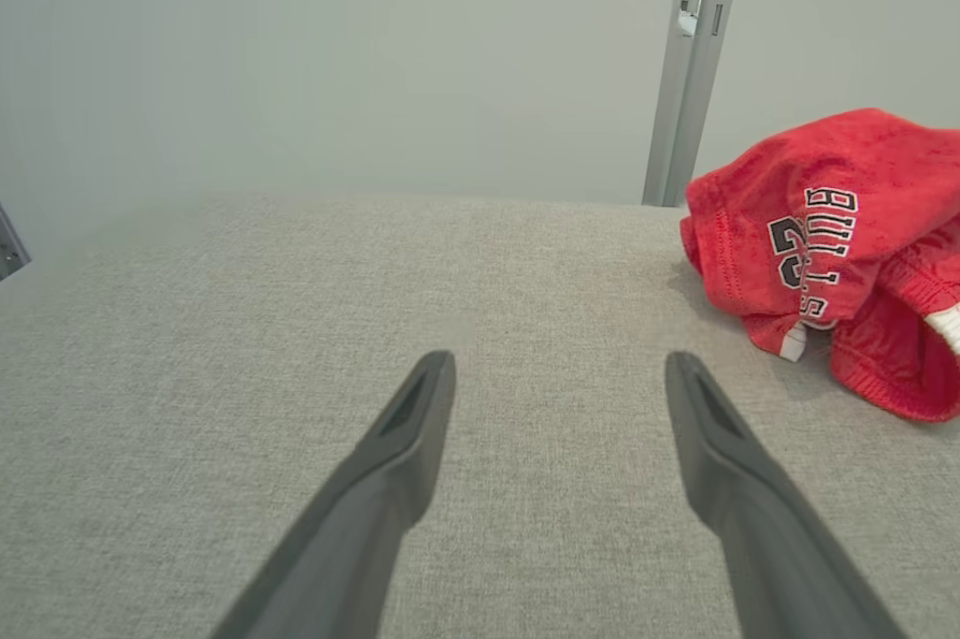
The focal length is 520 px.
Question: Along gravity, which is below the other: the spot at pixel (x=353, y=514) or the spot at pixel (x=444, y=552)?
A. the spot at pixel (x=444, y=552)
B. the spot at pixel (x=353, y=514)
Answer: A. the spot at pixel (x=444, y=552)

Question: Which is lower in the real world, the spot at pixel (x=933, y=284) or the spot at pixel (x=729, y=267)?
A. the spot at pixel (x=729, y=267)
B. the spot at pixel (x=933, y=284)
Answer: A. the spot at pixel (x=729, y=267)

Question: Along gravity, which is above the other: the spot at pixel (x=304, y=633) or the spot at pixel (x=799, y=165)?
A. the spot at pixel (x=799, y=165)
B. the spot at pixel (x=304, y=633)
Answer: B. the spot at pixel (x=304, y=633)

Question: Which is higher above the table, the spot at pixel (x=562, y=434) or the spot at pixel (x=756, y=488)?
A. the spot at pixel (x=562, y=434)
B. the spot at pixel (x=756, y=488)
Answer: B. the spot at pixel (x=756, y=488)

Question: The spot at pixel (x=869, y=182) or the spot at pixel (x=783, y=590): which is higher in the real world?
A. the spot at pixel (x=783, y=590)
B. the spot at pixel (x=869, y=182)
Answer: A. the spot at pixel (x=783, y=590)

